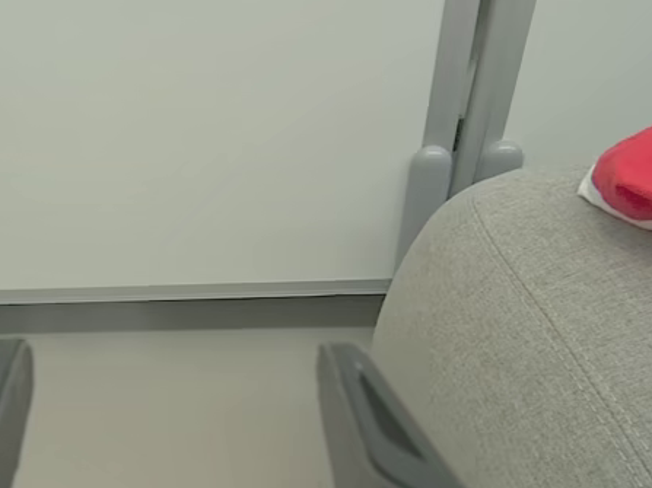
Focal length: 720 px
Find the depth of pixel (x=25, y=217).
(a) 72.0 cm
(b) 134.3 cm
(a)

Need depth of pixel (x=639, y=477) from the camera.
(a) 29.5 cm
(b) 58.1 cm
(a)

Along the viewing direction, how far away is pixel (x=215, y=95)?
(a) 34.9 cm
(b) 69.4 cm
(b)

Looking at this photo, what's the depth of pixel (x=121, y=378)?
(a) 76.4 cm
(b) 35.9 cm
(a)

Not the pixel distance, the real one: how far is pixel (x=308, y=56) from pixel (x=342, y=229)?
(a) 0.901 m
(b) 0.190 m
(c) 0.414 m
(b)

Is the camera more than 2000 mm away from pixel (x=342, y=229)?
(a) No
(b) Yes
(a)

